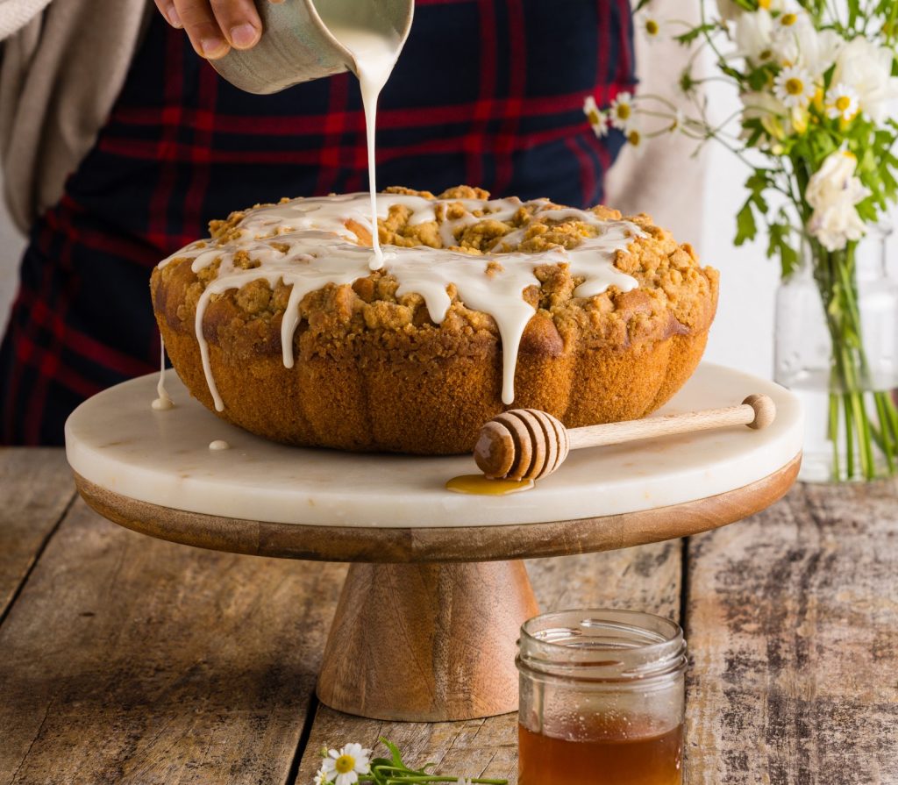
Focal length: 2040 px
Prompt: Compute the real length of the wooden pedestal stand at (411, 574). (Unit: centimetres) Reply in plain English.
Response: Maybe 30.5 centimetres.

